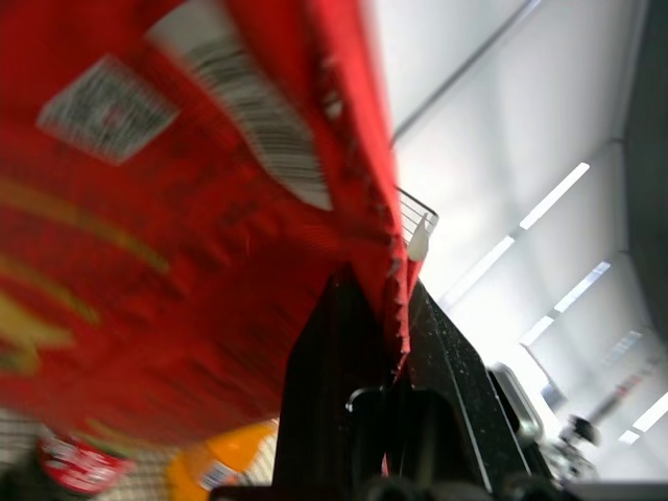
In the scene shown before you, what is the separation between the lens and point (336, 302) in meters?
0.071

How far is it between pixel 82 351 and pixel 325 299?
0.093 m

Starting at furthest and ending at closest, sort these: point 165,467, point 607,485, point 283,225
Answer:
point 165,467
point 283,225
point 607,485

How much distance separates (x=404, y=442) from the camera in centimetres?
6.3

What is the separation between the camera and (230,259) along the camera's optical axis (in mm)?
100

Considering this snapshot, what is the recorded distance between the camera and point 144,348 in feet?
0.379

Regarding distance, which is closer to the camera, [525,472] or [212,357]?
[525,472]

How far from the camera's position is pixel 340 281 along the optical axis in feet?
0.244

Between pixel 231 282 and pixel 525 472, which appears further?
pixel 231 282

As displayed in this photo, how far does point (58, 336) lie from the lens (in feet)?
0.401

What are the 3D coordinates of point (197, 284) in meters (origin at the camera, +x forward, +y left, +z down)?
(0.104, 0.034, 0.008)

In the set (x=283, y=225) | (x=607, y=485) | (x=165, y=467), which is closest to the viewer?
(x=607, y=485)

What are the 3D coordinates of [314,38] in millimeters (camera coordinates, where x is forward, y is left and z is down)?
(78, 4, -41)

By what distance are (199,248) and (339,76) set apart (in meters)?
0.051

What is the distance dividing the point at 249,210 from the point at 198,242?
1.7cm

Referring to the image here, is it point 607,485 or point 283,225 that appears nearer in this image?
point 607,485

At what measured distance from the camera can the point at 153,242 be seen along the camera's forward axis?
10.0 cm

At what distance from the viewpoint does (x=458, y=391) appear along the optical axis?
0.202 ft

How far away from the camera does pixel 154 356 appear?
0.116 m

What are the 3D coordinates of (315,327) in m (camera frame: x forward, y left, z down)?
(0.069, 0.003, 0.013)

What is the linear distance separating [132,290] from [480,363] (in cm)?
8.8
